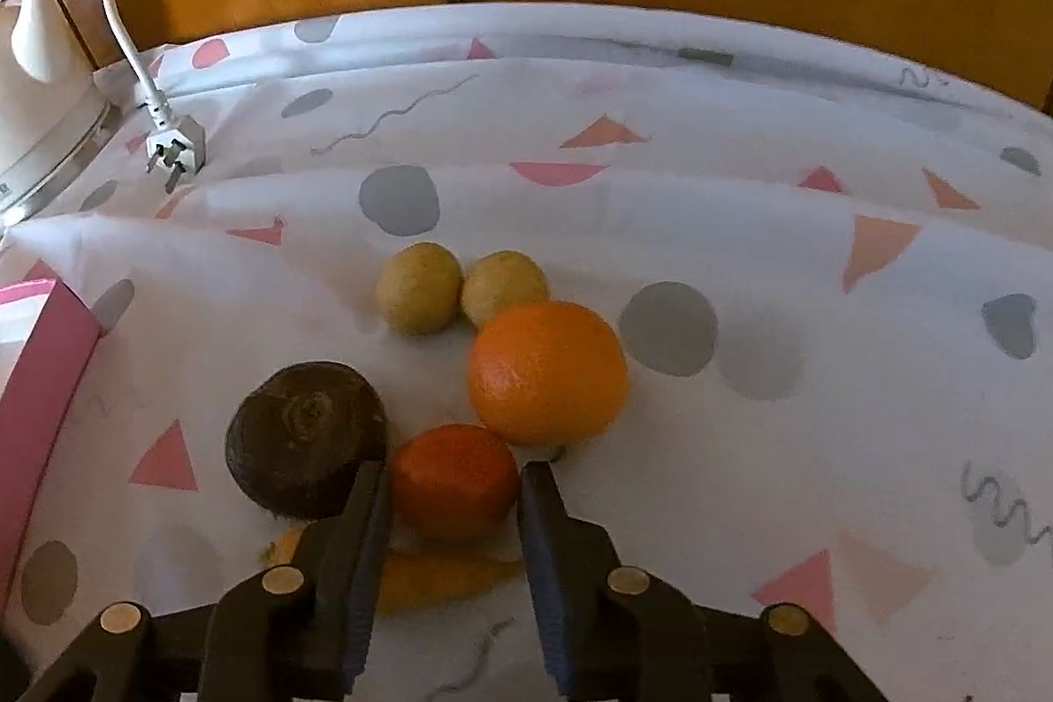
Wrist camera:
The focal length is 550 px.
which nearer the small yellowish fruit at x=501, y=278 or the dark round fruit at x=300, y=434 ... dark round fruit
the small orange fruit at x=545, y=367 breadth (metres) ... 0.037
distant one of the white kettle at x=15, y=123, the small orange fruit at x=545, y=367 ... white kettle
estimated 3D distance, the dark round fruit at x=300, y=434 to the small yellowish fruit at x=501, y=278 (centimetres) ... 6.9
